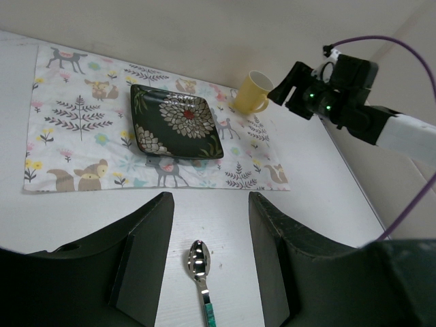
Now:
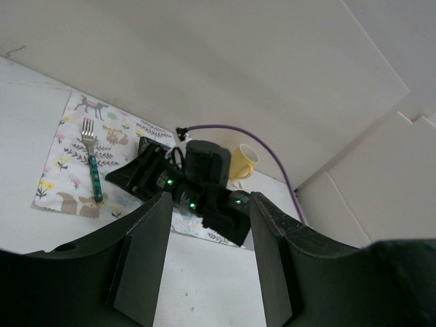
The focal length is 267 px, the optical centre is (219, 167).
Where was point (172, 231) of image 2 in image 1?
[186, 187]
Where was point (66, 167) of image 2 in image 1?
[51, 139]
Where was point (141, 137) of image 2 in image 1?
[132, 86]
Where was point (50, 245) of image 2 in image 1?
[53, 230]
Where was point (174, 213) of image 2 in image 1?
[186, 166]
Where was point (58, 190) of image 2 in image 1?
[48, 168]
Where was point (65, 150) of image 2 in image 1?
[46, 119]
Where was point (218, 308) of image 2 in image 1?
[248, 260]
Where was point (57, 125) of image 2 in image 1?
[30, 90]
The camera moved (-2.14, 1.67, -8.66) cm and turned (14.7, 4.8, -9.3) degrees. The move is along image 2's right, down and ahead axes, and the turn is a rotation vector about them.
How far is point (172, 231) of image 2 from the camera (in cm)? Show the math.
In image 1: (186, 187)
Lens distortion: small
Corrected for the turn = (186, 187) rotated by (-14.7, -4.8, 9.3) degrees = (152, 251)
Disparity in x = 152 - 172 = -20 px
Pixels from centre = 152 - 219 = -67 px
Depth = (focal length * move right - pixels from centre * move ahead) / disparity = (267 * (-2.14) - (-67) * (-8.66)) / (-20) = (-571.38 - 580.22) / (-20) = -1151.6 / (-20) = 57.6 cm
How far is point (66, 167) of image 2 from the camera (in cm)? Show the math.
In image 1: (51, 139)
Lens distortion: small
Corrected for the turn = (51, 139) rotated by (-14.7, -4.8, 9.3) degrees = (21, 178)
Disparity in x = 21 - 66 = -45 px
Pixels from centre = 21 - 219 = -198 px
Depth = (focal length * move right - pixels from centre * move ahead) / disparity = (267 * (-2.14) - (-198) * (-8.66)) / (-45) = (-571.38 - 1714.68) / (-45) = -2286.06 / (-45) = 50.8 cm
